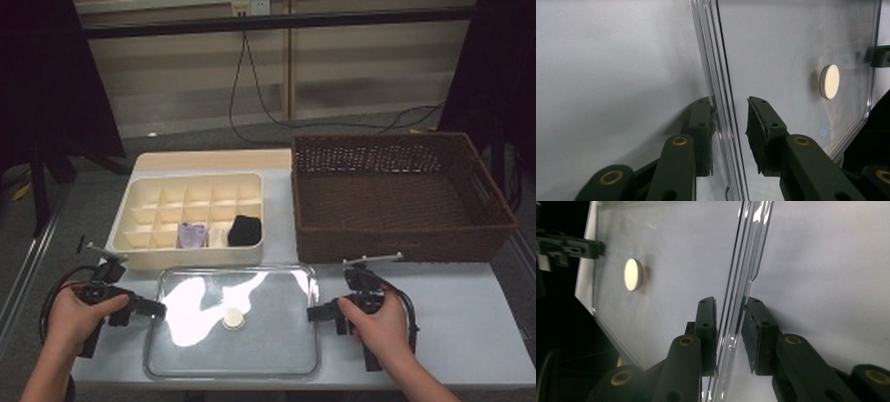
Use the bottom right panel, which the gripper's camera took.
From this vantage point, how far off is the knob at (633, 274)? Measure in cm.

That's 20.6 cm.

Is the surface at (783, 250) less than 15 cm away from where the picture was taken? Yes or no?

Yes.

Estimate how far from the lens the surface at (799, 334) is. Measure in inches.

Somewhere near 3.7 in.

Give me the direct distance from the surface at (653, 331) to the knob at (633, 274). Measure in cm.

approx 6.9 cm

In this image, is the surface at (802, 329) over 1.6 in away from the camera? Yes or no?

Yes.

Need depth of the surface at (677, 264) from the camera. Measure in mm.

Roughly 166 mm.

